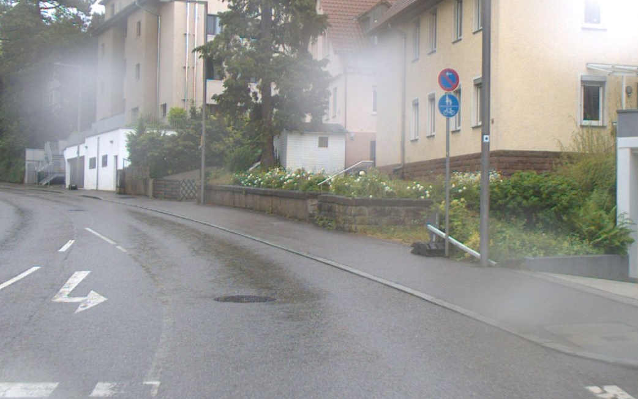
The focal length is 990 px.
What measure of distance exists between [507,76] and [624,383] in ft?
75.8

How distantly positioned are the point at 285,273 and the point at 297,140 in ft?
78.9

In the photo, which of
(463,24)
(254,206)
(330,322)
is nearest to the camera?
(330,322)

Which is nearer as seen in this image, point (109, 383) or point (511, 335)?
point (109, 383)

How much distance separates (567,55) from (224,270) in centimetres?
1755

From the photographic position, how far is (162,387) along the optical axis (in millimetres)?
7375

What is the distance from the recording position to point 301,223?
1157 inches

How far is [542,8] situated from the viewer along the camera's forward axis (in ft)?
98.4

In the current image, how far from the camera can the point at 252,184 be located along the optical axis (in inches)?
1453

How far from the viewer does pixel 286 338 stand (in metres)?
9.54

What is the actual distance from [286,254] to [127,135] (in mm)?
42288

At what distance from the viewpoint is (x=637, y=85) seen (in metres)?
30.7

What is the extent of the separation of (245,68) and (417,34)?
6886 mm

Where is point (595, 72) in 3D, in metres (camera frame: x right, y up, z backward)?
(8.51, 3.74, -30.35)

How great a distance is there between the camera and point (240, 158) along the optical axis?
1646 inches

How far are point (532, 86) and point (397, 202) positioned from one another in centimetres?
796

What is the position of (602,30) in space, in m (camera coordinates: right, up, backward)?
(8.78, 4.98, -30.52)

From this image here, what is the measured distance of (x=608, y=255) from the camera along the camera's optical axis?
17.9 metres

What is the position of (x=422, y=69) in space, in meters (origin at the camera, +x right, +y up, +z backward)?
(3.87, 4.60, -36.62)

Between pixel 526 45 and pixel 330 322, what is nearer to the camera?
pixel 330 322

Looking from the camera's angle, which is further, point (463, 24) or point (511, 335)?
point (463, 24)

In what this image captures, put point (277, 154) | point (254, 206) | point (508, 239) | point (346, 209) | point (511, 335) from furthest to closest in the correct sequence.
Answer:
1. point (277, 154)
2. point (254, 206)
3. point (346, 209)
4. point (508, 239)
5. point (511, 335)

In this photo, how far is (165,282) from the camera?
14660 millimetres
